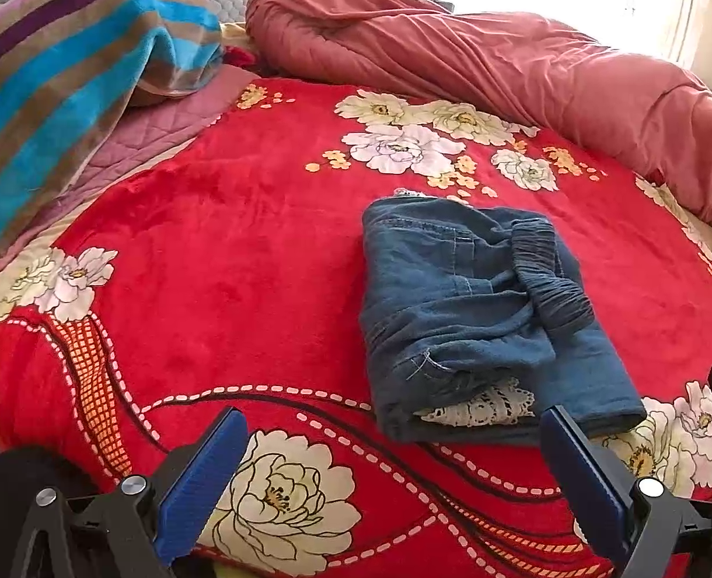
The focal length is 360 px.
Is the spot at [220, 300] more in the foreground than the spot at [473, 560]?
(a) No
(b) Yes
a

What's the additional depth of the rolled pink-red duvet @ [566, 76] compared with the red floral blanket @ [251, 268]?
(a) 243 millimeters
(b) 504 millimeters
a

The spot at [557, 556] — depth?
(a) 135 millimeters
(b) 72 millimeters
a

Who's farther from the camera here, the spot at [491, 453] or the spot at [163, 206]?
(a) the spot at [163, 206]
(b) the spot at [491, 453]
a

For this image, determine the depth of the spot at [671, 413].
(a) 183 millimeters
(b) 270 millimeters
a

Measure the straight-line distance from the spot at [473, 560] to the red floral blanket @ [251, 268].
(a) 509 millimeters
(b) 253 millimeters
b

